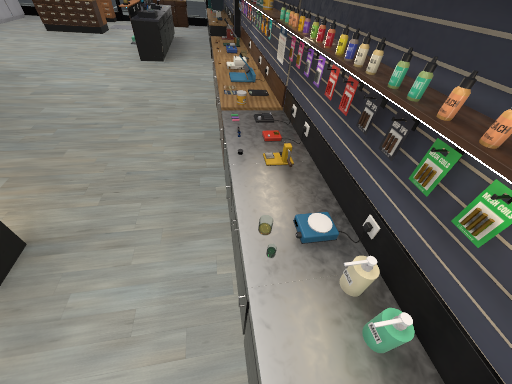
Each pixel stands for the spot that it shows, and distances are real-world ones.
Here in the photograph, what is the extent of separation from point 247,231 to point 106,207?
6.280 feet

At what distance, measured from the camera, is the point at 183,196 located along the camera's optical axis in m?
2.52

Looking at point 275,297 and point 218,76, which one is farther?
point 218,76

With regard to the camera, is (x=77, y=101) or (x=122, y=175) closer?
(x=122, y=175)

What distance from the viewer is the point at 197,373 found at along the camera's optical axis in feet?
4.66

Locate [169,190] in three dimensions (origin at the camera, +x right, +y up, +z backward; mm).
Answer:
(-992, 17, -2570)

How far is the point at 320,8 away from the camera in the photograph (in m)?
1.40

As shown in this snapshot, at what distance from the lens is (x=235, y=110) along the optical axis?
2.15 m

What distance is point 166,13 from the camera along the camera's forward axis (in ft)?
22.15

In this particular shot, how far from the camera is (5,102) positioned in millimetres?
3764

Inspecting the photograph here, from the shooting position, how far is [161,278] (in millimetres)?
1837

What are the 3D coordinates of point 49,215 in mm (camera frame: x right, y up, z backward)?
(-2026, -231, -2198)

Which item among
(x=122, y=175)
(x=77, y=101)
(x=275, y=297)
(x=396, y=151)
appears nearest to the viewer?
(x=396, y=151)

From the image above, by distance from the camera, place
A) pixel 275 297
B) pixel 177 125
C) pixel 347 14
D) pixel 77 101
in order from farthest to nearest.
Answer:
pixel 77 101, pixel 177 125, pixel 347 14, pixel 275 297

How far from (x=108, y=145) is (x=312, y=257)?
3.23 meters

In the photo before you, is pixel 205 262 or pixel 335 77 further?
pixel 205 262

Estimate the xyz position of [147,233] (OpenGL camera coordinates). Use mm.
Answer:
(-1034, -396, -2135)

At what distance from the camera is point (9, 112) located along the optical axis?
139.42 inches

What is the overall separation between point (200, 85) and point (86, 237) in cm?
406.9

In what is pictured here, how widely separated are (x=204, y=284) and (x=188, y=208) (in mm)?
866

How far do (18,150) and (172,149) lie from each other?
1.90m

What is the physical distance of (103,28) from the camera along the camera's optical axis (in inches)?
310.33

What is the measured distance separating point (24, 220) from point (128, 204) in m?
0.90
